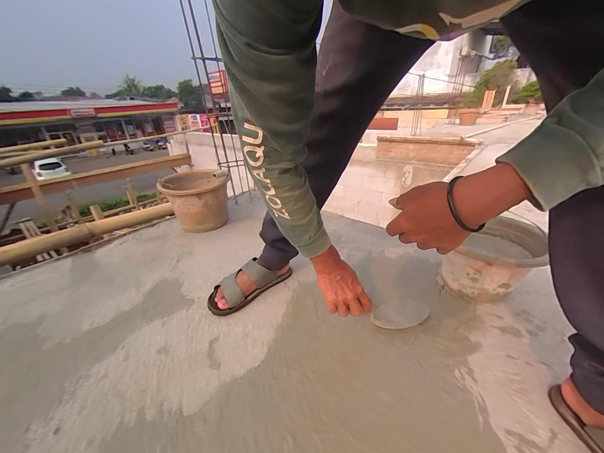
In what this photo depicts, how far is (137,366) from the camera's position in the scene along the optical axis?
1.670 feet

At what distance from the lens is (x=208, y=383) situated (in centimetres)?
47.4

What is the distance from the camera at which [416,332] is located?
22.16 inches

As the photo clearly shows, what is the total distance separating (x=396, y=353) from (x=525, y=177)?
41.8 centimetres

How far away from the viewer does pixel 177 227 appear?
1.095 metres

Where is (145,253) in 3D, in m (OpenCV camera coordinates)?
(-0.550, 0.096, 0.893)

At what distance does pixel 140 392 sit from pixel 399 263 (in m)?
0.721

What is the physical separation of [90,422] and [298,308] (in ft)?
1.398

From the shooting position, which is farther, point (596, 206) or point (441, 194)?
point (596, 206)

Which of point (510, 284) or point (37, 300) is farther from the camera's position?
point (37, 300)

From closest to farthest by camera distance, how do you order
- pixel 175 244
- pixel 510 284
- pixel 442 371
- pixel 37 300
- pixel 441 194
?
1. pixel 441 194
2. pixel 442 371
3. pixel 510 284
4. pixel 37 300
5. pixel 175 244

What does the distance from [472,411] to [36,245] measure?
1618 mm

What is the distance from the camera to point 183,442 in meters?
0.391

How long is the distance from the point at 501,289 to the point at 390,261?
29.0cm

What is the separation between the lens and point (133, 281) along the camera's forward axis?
0.755 m

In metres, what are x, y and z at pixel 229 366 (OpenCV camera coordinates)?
(-0.144, 0.279, 0.507)

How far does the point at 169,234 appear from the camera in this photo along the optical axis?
1.037m

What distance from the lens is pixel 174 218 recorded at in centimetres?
115.0

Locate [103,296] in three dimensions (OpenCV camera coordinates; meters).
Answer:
(-0.544, 0.193, 0.695)

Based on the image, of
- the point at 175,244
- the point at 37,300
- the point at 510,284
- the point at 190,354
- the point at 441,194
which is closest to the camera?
the point at 441,194

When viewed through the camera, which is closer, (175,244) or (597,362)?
(597,362)

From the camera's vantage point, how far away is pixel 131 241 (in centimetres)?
101.0

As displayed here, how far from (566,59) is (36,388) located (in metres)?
0.990
